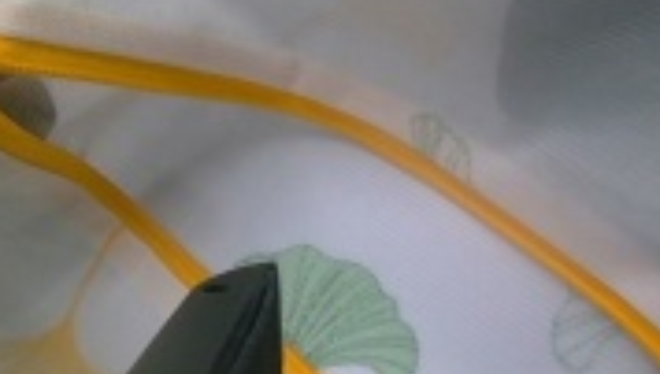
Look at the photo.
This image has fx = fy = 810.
Can you tell how much farther the camera is from point (391, 164) than from point (242, 312), in millimeters? Number only. 102
How far does point (283, 209) lie from the point of view of this shot, in millimeters? Number only. 194
Please tell me the depth of point (602, 231) as seen from the camera. (in millimeters) Number only. 161
Looking at this photo, would you say point (558, 353) is nearer to the camera than point (361, 224)? (Y/N) Y
What's the depth to point (268, 179), in millimeters? Number only. 202
Give the 3D distance separating point (391, 164) and point (242, 312). (in millimeters) Number only. 106
dist point (361, 224) to point (283, 209), in millimeters? Number only. 21
Point (558, 353) from point (602, 231), distance, in millimeters? Number only. 29
